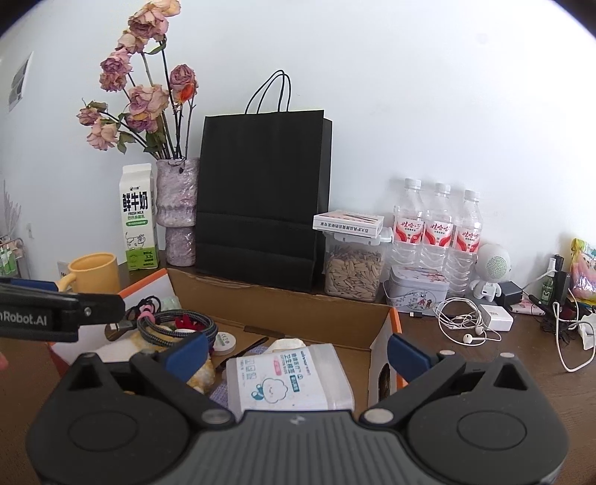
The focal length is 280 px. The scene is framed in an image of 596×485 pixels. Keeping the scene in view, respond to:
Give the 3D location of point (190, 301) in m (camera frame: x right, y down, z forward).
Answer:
(-0.160, 0.047, 0.389)

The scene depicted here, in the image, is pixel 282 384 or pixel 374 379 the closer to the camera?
pixel 282 384

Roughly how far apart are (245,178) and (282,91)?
22.1 cm

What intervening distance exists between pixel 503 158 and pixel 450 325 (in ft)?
1.218

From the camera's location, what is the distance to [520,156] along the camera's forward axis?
414 millimetres

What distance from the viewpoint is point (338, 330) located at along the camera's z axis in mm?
344

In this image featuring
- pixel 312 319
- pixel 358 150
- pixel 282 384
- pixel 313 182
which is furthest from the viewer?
pixel 358 150

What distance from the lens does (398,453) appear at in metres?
0.043

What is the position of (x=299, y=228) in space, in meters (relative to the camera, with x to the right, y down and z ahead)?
(0.001, -0.071, 0.476)

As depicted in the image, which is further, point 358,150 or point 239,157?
point 358,150

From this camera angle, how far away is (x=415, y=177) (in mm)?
501

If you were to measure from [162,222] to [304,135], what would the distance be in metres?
0.346

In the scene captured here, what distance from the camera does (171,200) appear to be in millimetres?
519

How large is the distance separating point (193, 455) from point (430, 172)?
0.578 metres

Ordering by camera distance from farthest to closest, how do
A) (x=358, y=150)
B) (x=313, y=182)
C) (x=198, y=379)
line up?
(x=358, y=150) → (x=313, y=182) → (x=198, y=379)

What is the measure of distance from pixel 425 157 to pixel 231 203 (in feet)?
1.297

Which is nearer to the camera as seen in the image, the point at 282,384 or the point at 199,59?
the point at 282,384

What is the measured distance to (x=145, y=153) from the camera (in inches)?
25.05

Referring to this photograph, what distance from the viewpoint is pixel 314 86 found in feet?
1.606

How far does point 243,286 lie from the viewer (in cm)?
35.6

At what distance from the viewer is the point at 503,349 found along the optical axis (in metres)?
0.340

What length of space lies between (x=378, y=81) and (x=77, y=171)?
40.30 inches

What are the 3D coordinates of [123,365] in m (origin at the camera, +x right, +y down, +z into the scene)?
(-0.059, 0.032, 0.076)
